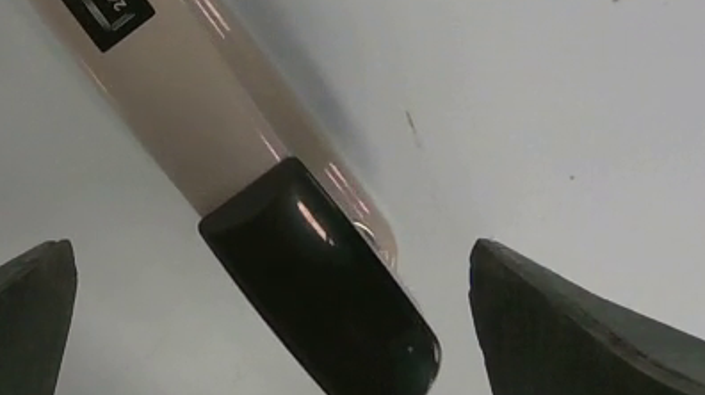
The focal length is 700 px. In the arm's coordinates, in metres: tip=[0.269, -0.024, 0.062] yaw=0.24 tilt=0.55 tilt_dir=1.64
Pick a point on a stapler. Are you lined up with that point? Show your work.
Stapler: at (175, 63)
Going straight down, the gripper lands at: (258, 243)
Error right in the picture: about -0.015 m
Error up in the picture: about 0.039 m
Picture right, in the arm's axes = (cos(yaw), sin(yaw)) = (cos(0.24), sin(0.24)) = (0.971, 0.238)
Picture up, in the arm's axes = (-sin(yaw), cos(yaw)) = (-0.238, 0.971)
Move = error right * picture right + error up * picture up = -0.015 * (0.971, 0.238) + 0.039 * (-0.238, 0.971) = (-0.024, 0.034) m
Goal = tip + move = (0.269, -0.024) + (-0.024, 0.034) = (0.245, 0.010) m
Distance to move = sqrt((-0.024)^2 + 0.034^2) = 0.042 m
Lined up (within 0.02 m)? 0.042 >= 0.02, so no
